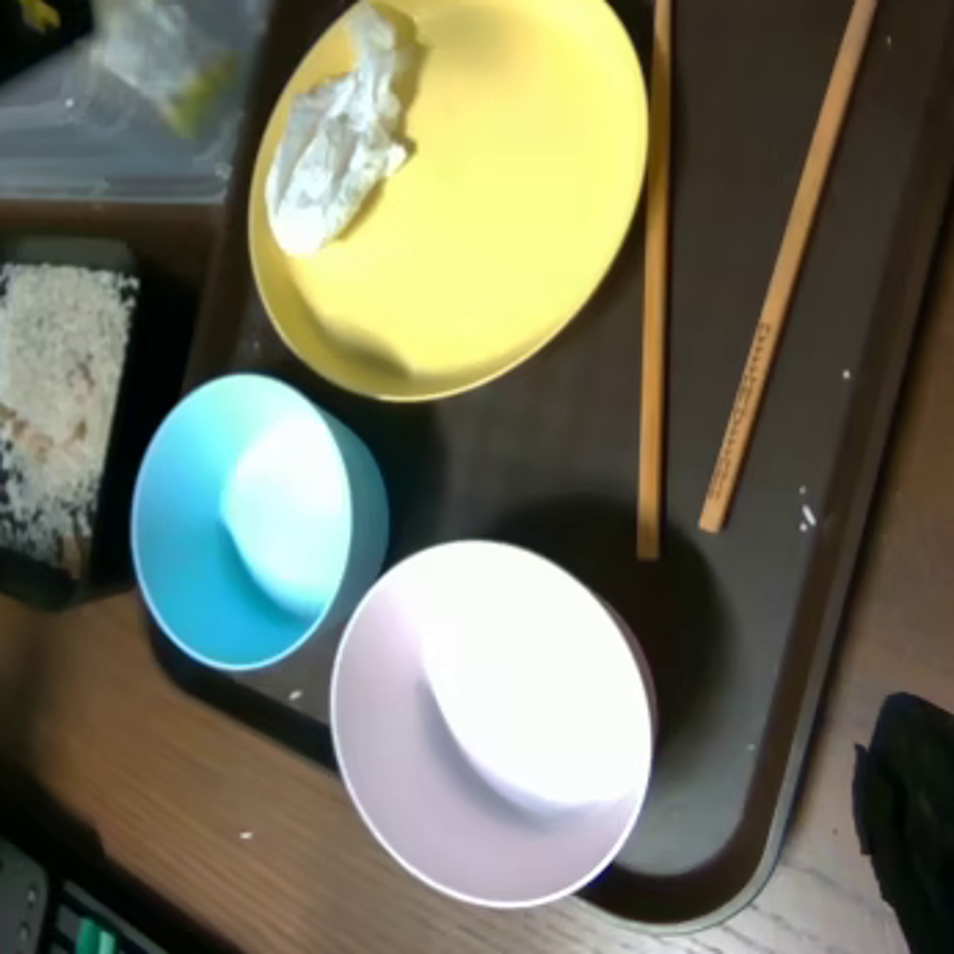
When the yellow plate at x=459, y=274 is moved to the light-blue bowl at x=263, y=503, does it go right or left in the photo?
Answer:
Left.
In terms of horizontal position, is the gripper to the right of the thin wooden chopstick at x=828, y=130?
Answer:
No.
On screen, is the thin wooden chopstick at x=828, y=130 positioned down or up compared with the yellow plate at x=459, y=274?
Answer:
Up.
